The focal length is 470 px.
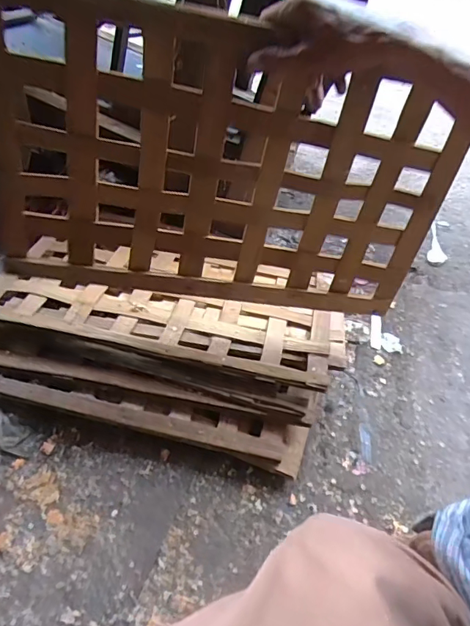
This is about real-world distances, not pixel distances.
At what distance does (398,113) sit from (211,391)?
44.8cm

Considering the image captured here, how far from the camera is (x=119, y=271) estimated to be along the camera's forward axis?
63.4cm

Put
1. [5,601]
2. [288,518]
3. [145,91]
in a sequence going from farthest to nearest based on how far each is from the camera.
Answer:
[288,518] → [5,601] → [145,91]

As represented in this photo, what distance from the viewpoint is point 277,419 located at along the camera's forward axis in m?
0.695

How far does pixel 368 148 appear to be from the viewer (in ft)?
1.728

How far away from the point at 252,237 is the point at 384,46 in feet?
0.917

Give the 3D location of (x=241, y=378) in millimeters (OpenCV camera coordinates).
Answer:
(10, 94, 694)

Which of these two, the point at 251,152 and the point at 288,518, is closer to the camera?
the point at 251,152

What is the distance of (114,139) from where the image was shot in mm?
518

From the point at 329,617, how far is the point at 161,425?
463 millimetres

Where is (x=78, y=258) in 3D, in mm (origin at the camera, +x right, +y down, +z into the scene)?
(-203, -72, 620)

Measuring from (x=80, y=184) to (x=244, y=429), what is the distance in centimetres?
40.1

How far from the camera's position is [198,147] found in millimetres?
525

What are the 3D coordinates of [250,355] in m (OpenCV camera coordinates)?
(0.025, 0.063, 0.720)

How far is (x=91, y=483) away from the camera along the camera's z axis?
682 mm

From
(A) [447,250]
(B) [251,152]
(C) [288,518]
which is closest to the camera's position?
(B) [251,152]

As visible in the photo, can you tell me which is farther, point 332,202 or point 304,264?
point 304,264

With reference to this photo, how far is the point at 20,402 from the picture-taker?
702 mm

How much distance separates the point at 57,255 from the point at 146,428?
26.9 cm

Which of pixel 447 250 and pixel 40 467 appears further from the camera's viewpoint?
pixel 447 250

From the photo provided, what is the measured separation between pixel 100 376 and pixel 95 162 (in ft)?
1.057

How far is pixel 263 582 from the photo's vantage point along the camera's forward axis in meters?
0.265

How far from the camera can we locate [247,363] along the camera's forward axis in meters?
0.692
